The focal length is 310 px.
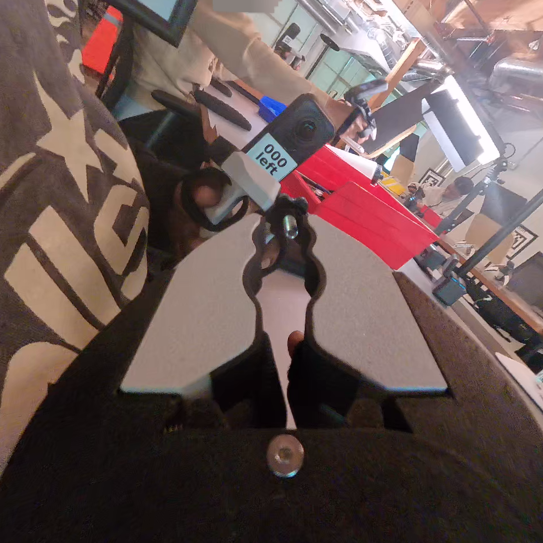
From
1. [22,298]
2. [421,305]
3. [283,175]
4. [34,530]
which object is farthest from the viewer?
[283,175]

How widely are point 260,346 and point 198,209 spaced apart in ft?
0.488

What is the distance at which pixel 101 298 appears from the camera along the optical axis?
150 mm

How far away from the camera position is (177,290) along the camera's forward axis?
9.0cm

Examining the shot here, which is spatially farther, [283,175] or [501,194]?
[501,194]

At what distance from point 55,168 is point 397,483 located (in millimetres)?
171

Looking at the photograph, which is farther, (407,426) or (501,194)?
(501,194)

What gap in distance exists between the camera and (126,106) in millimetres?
938

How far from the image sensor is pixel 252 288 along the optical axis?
0.326ft

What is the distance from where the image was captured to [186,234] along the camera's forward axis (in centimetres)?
22.4

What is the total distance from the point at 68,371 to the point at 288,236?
0.347ft

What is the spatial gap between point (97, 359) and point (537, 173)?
6.284 m

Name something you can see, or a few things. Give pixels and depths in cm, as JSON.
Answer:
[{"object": "metal stud", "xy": [290, 226], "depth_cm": 15.3}]

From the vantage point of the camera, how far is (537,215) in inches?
171.84

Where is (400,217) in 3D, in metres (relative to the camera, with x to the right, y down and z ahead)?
(0.211, -0.090, 0.498)

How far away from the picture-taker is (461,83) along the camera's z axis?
0.817 metres

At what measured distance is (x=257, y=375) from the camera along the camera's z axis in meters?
0.080

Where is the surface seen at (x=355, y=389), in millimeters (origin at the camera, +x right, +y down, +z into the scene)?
(18, 24, 69)
